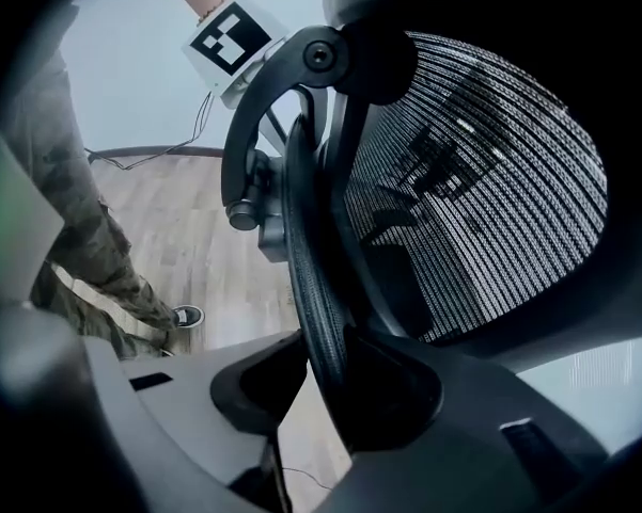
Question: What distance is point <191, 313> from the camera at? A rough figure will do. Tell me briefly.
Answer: Around 69cm.

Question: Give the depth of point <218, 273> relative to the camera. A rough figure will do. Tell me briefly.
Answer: 84cm.

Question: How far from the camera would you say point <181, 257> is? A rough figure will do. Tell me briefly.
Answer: It's 78cm away.

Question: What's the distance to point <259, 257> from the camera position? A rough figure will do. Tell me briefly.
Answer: About 99cm.

